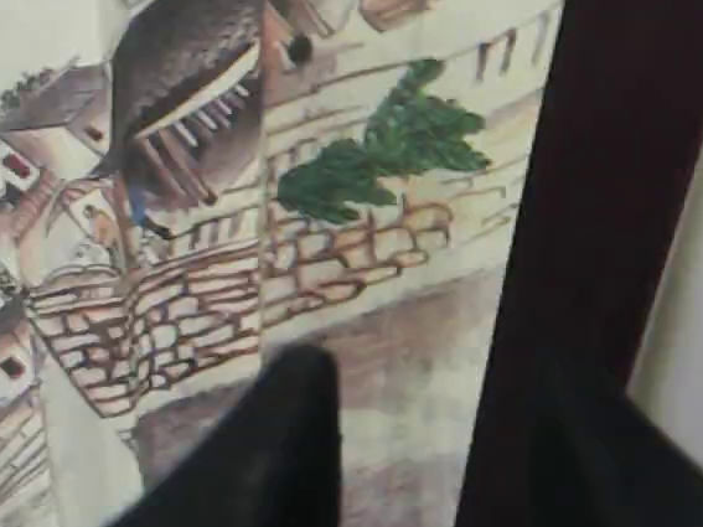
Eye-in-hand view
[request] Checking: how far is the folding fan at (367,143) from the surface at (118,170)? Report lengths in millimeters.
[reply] Looks like 68 millimeters.
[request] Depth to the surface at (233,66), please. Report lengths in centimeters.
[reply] The surface at (233,66) sits about 20.3 centimeters away.
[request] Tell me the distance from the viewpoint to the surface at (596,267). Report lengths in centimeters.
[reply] The depth is 15.8 centimeters.
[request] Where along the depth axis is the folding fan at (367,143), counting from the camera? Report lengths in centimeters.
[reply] Depth: 18.2 centimeters.
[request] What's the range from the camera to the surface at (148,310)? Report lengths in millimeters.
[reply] That's 224 millimeters.
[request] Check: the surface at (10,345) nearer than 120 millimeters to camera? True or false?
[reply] false
